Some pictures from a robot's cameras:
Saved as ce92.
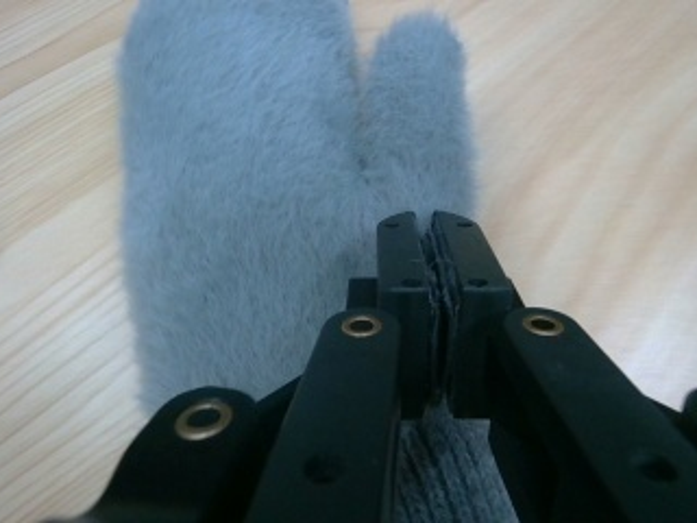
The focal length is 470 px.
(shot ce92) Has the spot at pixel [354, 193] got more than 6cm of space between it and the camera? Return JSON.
{"answer": true}
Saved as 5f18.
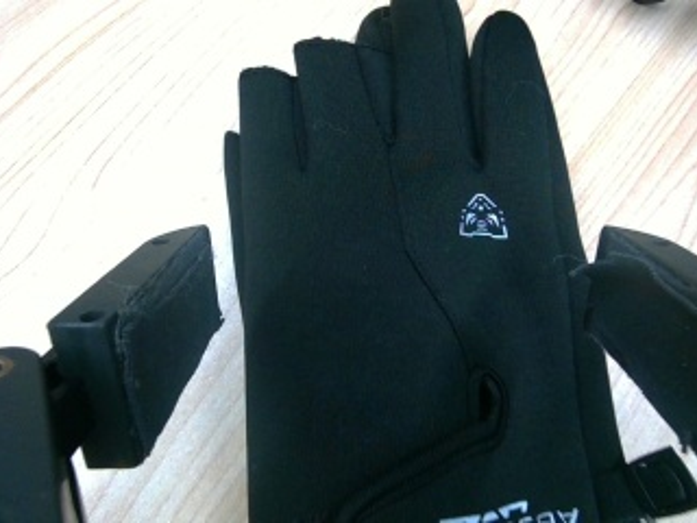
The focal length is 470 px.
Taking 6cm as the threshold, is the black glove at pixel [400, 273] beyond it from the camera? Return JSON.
{"answer": true}
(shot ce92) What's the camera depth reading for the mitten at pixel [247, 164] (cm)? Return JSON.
{"answer_cm": 15}
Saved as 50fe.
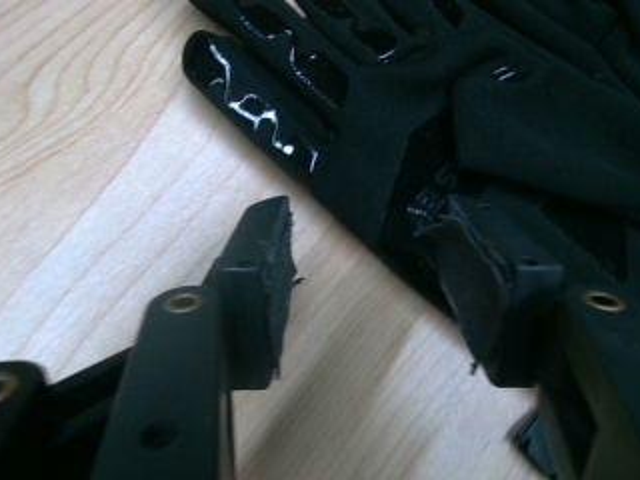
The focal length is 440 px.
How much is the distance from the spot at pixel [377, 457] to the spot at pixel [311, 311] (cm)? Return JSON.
{"answer_cm": 4}
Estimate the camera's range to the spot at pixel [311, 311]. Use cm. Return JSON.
{"answer_cm": 12}
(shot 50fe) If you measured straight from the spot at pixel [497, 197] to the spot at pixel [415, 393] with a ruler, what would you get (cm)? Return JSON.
{"answer_cm": 6}
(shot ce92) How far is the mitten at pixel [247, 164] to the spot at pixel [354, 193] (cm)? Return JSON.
{"answer_cm": 4}
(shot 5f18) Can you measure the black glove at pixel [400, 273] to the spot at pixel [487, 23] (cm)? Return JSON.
{"answer_cm": 11}
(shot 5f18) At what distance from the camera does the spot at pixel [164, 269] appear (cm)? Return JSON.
{"answer_cm": 9}
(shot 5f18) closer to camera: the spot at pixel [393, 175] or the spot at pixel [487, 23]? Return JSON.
{"answer": "spot at pixel [393, 175]"}
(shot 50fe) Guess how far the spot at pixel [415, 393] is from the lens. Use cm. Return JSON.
{"answer_cm": 11}
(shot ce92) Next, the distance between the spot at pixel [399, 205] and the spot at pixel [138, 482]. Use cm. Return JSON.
{"answer_cm": 10}
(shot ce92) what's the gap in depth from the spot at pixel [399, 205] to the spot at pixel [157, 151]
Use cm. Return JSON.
{"answer_cm": 2}
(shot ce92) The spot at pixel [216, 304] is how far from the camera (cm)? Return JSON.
{"answer_cm": 14}
